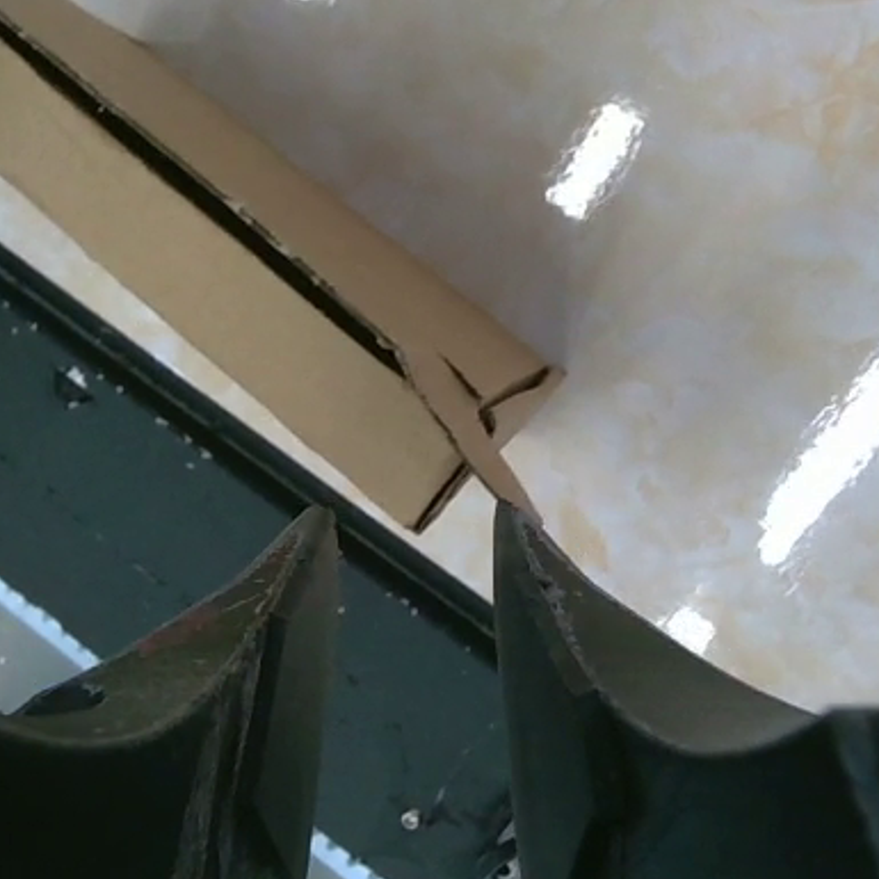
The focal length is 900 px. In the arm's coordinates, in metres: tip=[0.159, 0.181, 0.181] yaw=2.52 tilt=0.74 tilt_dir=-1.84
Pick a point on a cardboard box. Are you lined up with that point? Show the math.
Cardboard box: pixel (364, 352)
Going straight down, the gripper lands at: (474, 465)
Offset right in the picture ≈ -0.024 m
Offset up in the picture ≈ 0.022 m
Picture right, in the arm's axes = (cos(yaw), sin(yaw)) = (cos(2.52), sin(2.52)) = (-0.813, 0.582)
Picture up, in the arm's axes = (-sin(yaw), cos(yaw)) = (-0.582, -0.813)
Move = offset right · picture right + offset up · picture up = -0.024 · (-0.813, 0.582) + 0.022 · (-0.582, -0.813) = (0.007, -0.032) m
Goal = tip + move = (0.159, 0.181) + (0.007, -0.032) = (0.166, 0.149) m
Length of the move = √(0.007² + (-0.032)²) = 0.033 m
Lined up (within 0.02 m)? 0.033 ≥ 0.02, so no
